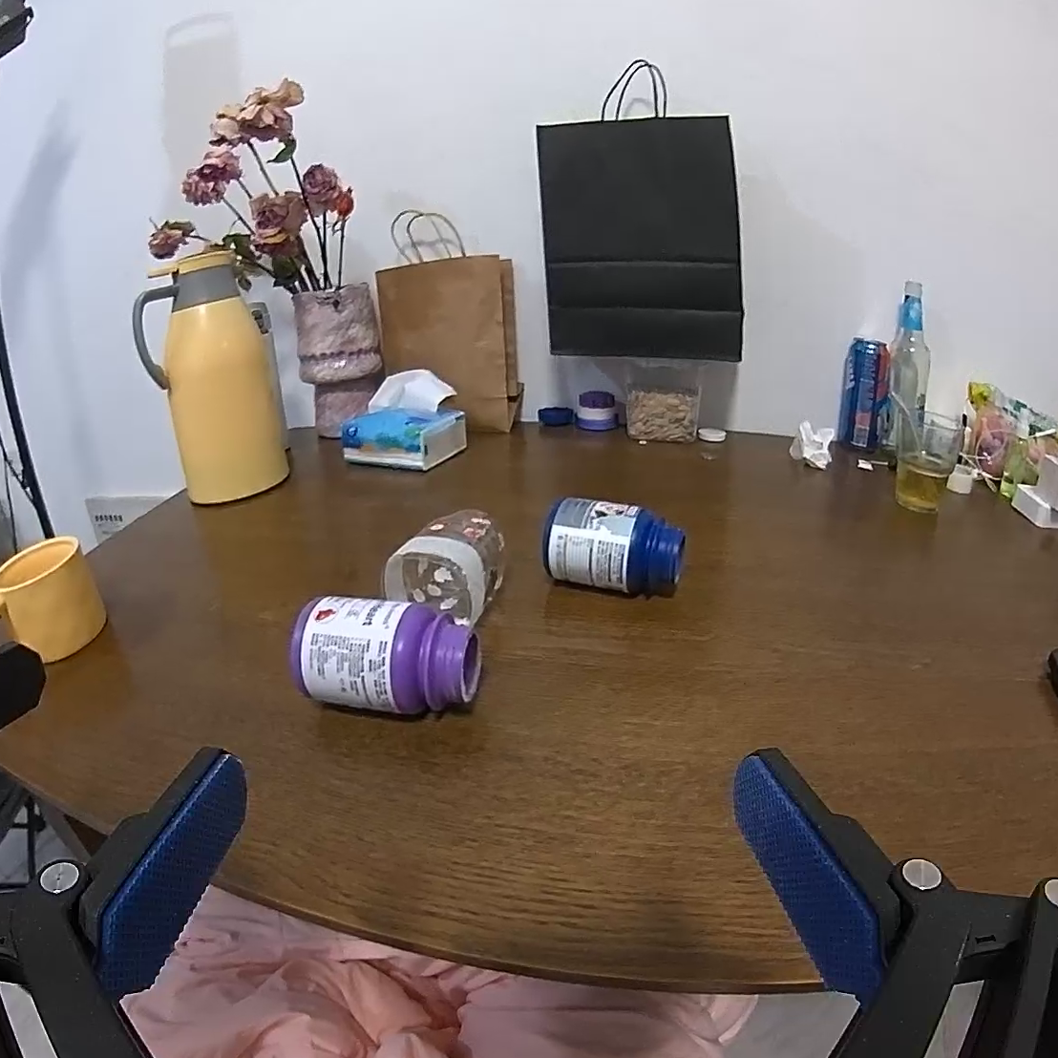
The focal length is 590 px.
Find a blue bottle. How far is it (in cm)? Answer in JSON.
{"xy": [610, 546], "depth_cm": 40.3}
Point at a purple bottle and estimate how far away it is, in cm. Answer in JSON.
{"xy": [385, 655], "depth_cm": 30.2}
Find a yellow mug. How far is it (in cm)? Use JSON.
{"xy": [41, 599], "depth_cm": 37.1}
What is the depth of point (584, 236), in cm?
64.4
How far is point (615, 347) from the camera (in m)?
0.697
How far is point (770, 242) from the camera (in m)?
0.664
